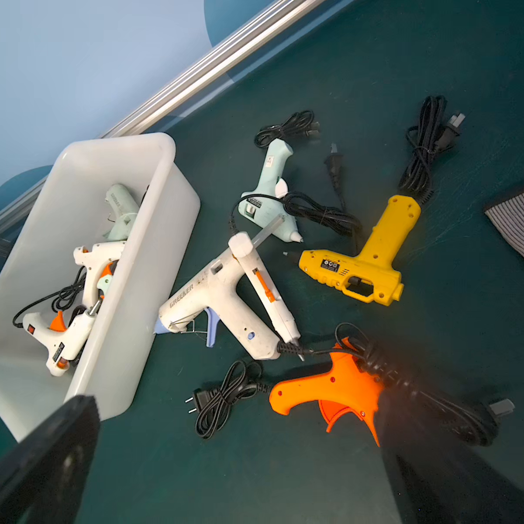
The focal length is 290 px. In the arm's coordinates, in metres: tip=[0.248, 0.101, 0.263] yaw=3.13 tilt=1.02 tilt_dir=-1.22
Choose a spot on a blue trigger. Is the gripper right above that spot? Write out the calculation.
Blue trigger: pixel (213, 317)
Spot straight below the gripper: (355, 410)
Gap right in the picture ≈ -0.164 m
Gap up in the picture ≈ 0.102 m
Picture right, in the arm's axes = (cos(yaw), sin(yaw)) = (cos(3.13), sin(3.13)) = (-1.000, 0.012)
Picture up, in the arm's axes = (-sin(yaw), cos(yaw)) = (-0.012, -1.000)
Move = gap right · picture right + gap up · picture up = -0.164 · (-1.000, 0.012) + 0.102 · (-0.012, -1.000) = (0.163, -0.104) m
Goal = tip + move = (0.248, 0.101) + (0.163, -0.104) = (0.411, -0.003) m
Distance to move = √(0.163² + (-0.104)²) = 0.193 m
Lined up (within 0.02 m)? 0.193 ≥ 0.02, so no
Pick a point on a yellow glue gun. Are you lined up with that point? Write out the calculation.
Yellow glue gun: pixel (365, 275)
Spot straight below the gripper: (355, 410)
Gap right in the picture ≈ 0.032 m
Gap up in the picture ≈ 0.117 m
Picture right, in the arm's axes = (cos(yaw), sin(yaw)) = (cos(3.13), sin(3.13)) = (-1.000, 0.012)
Picture up, in the arm's axes = (-sin(yaw), cos(yaw)) = (-0.012, -1.000)
Move = gap right · picture right + gap up · picture up = 0.032 · (-1.000, 0.012) + 0.117 · (-0.012, -1.000) = (-0.033, -0.117) m
Goal = tip + move = (0.248, 0.101) + (-0.033, -0.117) = (0.215, -0.016) m
Distance to move = √((-0.033)² + (-0.117)²) = 0.122 m
Lined up (within 0.02 m)? 0.122 ≥ 0.02, so no
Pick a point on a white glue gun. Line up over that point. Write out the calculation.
White glue gun: pixel (208, 291)
Spot straight below the gripper: (355, 410)
Gap right in the picture ≈ -0.155 m
Gap up in the picture ≈ 0.126 m
Picture right, in the arm's axes = (cos(yaw), sin(yaw)) = (cos(3.13), sin(3.13)) = (-1.000, 0.012)
Picture up, in the arm's axes = (-sin(yaw), cos(yaw)) = (-0.012, -1.000)
Move = gap right · picture right + gap up · picture up = -0.155 · (-1.000, 0.012) + 0.126 · (-0.012, -1.000) = (0.153, -0.128) m
Goal = tip + move = (0.248, 0.101) + (0.153, -0.128) = (0.401, -0.027) m
Distance to move = √(0.153² + (-0.128)²) = 0.199 m
Lined up to begin with (within 0.02 m)? 0.199 ≥ 0.02, so no
